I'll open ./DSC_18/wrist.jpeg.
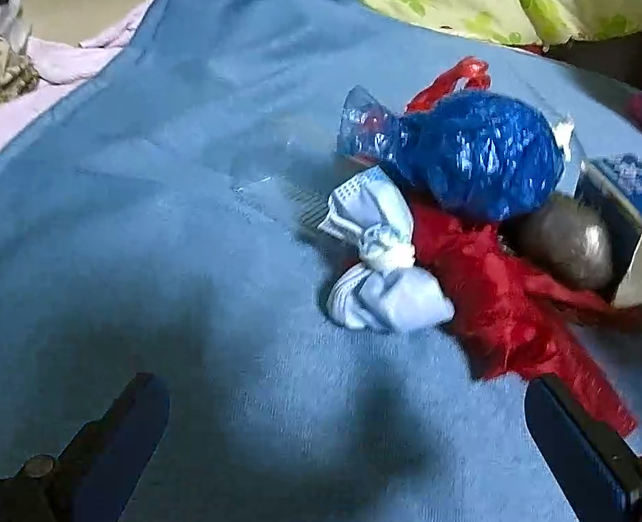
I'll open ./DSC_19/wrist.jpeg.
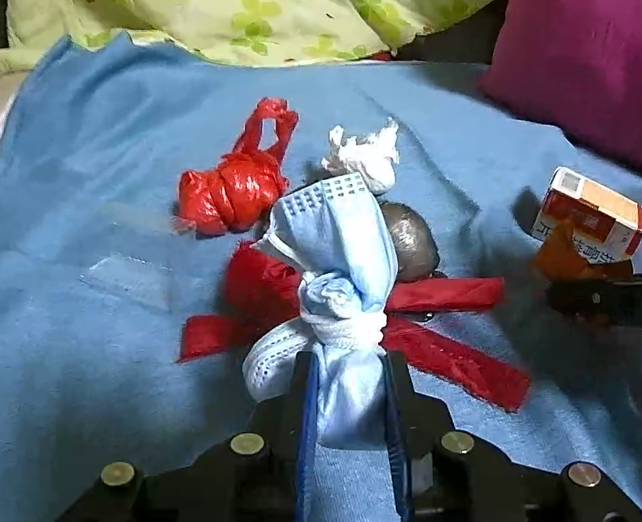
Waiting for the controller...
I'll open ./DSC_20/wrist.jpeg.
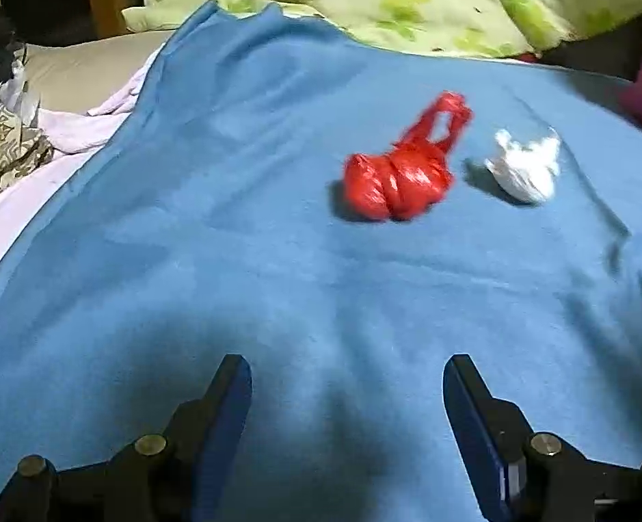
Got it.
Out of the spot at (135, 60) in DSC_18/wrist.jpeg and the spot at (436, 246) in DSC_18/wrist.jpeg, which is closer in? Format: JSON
{"estimate": "spot at (436, 246) in DSC_18/wrist.jpeg"}
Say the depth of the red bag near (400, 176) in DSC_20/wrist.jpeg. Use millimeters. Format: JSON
{"estimate_mm": 283}
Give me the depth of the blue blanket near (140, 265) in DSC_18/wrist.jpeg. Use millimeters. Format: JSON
{"estimate_mm": 215}
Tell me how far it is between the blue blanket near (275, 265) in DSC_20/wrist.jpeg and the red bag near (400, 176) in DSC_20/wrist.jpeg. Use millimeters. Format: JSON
{"estimate_mm": 105}
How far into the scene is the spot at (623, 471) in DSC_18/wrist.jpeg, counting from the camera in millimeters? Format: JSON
{"estimate_mm": 58}
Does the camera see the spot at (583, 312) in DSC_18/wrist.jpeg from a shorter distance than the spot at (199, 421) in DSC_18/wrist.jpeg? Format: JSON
{"estimate": false}
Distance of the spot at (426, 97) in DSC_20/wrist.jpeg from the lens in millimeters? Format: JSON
{"estimate_mm": 468}
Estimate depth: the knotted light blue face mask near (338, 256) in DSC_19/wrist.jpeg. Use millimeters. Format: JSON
{"estimate_mm": 125}
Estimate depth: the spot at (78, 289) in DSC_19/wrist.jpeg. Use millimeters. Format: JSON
{"estimate_mm": 257}
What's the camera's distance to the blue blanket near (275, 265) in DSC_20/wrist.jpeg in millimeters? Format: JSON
{"estimate_mm": 281}
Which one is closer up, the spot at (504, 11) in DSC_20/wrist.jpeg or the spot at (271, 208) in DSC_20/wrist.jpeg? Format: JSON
{"estimate": "spot at (271, 208) in DSC_20/wrist.jpeg"}
